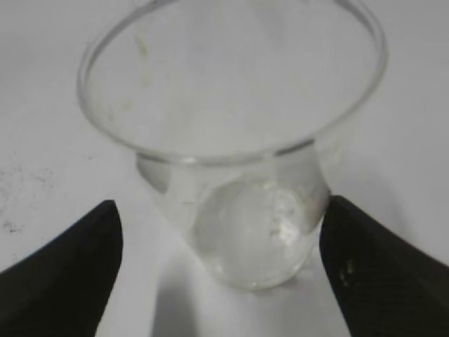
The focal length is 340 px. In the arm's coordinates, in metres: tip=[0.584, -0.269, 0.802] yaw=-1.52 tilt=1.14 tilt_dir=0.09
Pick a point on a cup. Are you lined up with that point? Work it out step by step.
Cup: at (238, 141)
Spot straight below the gripper: (227, 264)
Error right in the picture ≈ 0.008 m
Error up in the picture ≈ 0.069 m
Picture right, in the arm's axes = (cos(yaw), sin(yaw)) = (cos(-1.52), sin(-1.52)) = (0.051, -0.999)
Picture up, in the arm's axes = (-sin(yaw), cos(yaw)) = (0.999, 0.051)
Move = error right × picture right + error up × picture up = 0.008 × (0.051, -0.999) + 0.069 × (0.999, 0.051) = (0.069, -0.004) m
New position = tip + move = (0.584, -0.269) + (0.069, -0.004) = (0.653, -0.273) m
Distance to move = √(0.069² + (-0.004)²) = 0.069 m
Lined up (within 0.02 m)? 0.069 ≥ 0.02, so no
